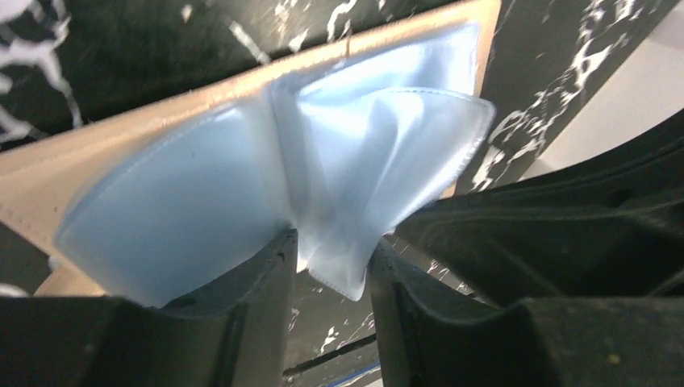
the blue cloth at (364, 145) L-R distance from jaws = right 1.2 cm
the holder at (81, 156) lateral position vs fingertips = left 6.3 cm
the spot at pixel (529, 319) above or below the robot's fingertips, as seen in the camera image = below
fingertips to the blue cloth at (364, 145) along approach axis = 1.0 cm
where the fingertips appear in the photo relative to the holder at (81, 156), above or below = below
